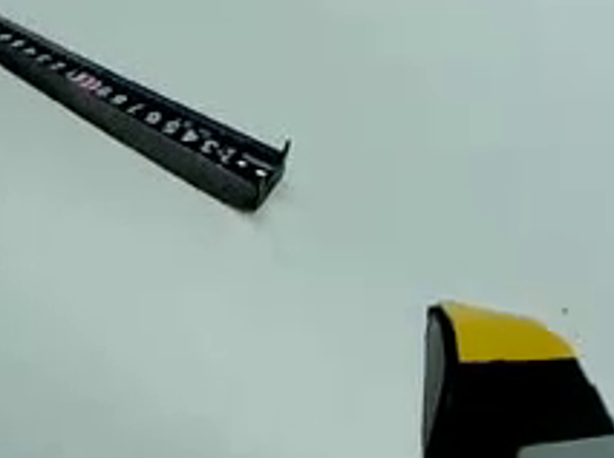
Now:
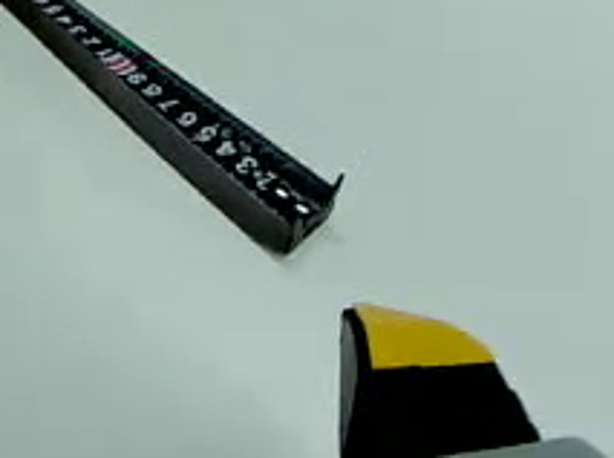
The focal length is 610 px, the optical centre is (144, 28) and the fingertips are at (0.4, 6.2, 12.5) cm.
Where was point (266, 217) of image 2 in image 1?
[235, 184]
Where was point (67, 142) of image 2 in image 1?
[35, 152]
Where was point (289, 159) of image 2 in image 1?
[243, 136]
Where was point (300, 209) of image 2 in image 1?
[259, 173]
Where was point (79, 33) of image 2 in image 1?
[45, 60]
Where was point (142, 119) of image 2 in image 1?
[115, 123]
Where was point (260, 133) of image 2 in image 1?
[216, 121]
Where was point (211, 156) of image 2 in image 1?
[180, 143]
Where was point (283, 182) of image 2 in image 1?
[243, 154]
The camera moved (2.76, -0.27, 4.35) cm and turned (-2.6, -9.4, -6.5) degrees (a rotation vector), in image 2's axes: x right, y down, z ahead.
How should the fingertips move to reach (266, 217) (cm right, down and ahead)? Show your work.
Match in image 1: (235, 184)
Lens distortion: too large to triangulate
Depth ≈ 19.0 cm
Right of the camera ≈ 4.0 cm
Down from the camera ≈ 6.2 cm
Offset = (right, down, depth) − fingertips = (4.0, 6.2, 19.0) − (0.4, 6.2, 12.5) = (3.6, 0.0, 6.5) cm
Would closing now pinch that exact spot? no
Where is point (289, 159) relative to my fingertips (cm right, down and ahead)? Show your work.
Match in image 1: (243, 136)
Lens distortion: too large to triangulate
Depth ≈ 20.2 cm
Right of the camera ≈ 5.0 cm
Down from the camera ≈ 4.5 cm
Offset = (right, down, depth) − fingertips = (5.0, 4.5, 20.2) − (0.4, 6.2, 12.5) = (4.6, -1.7, 7.7) cm
Would closing now pinch that exact spot? no
